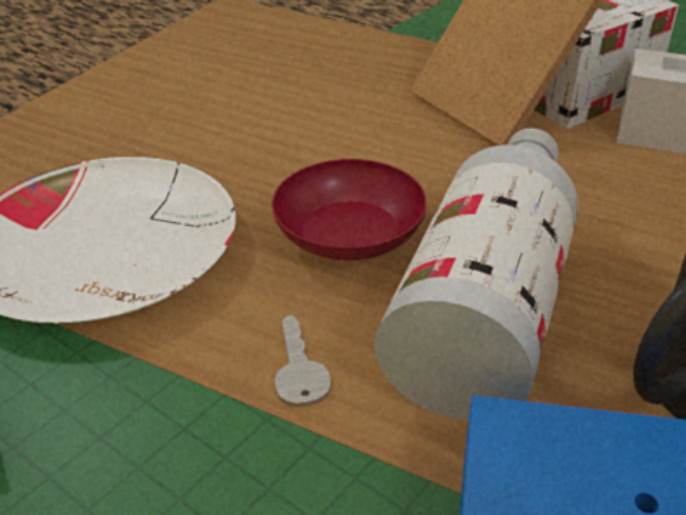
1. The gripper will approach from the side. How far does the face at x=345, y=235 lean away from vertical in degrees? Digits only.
90
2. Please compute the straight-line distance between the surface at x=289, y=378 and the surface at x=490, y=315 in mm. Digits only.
107
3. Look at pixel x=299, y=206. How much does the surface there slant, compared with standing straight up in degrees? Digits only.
48
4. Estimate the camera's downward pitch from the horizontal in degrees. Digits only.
39
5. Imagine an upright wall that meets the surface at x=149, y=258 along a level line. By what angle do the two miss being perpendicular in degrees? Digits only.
0
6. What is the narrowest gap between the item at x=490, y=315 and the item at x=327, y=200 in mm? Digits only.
12
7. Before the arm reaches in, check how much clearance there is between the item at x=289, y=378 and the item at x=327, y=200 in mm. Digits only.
36
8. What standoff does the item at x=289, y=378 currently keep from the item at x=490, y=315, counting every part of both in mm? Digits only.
29
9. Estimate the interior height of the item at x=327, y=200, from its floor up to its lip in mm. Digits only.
20
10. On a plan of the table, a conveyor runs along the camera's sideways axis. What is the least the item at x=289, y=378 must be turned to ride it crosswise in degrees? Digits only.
9
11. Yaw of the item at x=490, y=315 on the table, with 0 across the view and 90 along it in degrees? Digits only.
68
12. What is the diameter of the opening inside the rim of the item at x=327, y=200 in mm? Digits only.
83
